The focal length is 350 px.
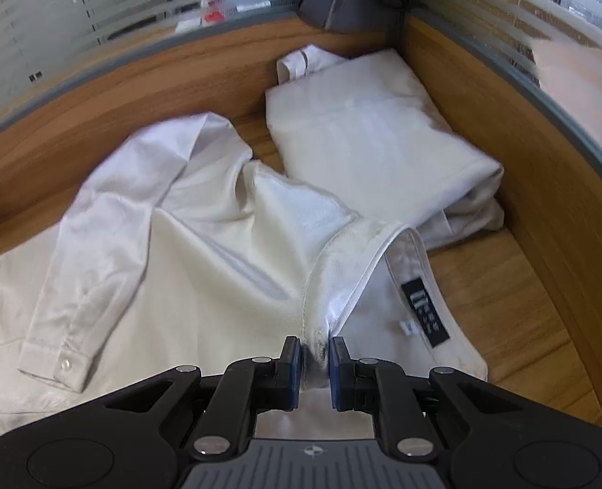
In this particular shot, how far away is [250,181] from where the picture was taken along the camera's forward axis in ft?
1.019

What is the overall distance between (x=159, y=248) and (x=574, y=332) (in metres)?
0.383

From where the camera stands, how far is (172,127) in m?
0.386

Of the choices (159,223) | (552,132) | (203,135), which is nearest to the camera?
(552,132)

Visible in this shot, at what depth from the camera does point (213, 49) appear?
1.134 ft

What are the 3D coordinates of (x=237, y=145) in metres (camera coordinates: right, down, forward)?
(-0.069, -0.109, 0.368)

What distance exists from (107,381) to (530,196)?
39.7 centimetres

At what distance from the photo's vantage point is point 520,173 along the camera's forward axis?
259mm

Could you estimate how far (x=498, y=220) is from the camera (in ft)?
0.930

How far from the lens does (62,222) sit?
34.8 cm

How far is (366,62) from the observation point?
37.6cm

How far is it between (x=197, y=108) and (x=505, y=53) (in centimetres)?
34.6

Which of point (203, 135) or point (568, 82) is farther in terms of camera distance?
point (203, 135)

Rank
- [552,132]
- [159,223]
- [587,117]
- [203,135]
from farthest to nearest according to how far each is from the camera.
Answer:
[203,135] > [159,223] > [552,132] > [587,117]

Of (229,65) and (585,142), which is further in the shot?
(229,65)

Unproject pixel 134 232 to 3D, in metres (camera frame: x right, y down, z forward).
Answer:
(-0.169, -0.014, 0.325)

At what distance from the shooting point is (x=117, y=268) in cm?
30.6

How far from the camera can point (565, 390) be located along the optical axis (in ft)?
0.670

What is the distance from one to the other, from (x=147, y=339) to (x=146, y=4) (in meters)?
0.339

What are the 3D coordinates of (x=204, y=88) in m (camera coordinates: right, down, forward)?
(-0.118, -0.189, 0.380)

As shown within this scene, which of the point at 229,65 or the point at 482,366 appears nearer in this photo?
the point at 482,366

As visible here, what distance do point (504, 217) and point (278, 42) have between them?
0.313m

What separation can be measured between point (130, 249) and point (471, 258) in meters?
0.320
